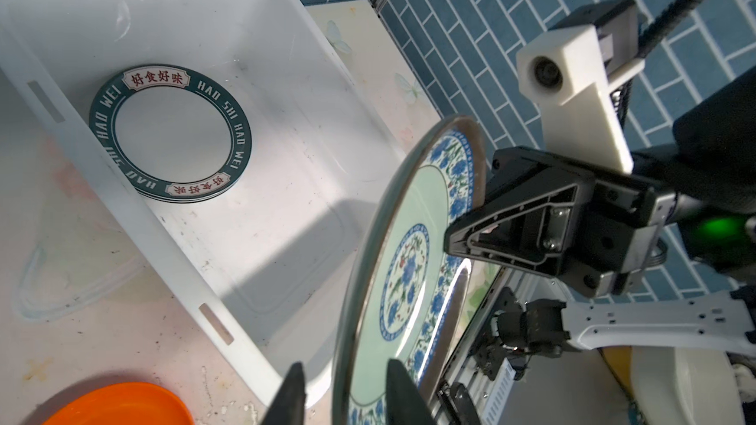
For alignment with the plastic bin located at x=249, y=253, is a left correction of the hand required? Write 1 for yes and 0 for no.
1

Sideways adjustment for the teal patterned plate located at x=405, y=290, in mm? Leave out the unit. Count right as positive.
+33

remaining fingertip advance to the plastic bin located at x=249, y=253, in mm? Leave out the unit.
274

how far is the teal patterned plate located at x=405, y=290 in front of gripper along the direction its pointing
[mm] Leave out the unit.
53

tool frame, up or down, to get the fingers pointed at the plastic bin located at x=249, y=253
down

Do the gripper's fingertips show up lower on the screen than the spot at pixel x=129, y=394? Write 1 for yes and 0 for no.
0

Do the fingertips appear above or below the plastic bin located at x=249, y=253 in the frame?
below

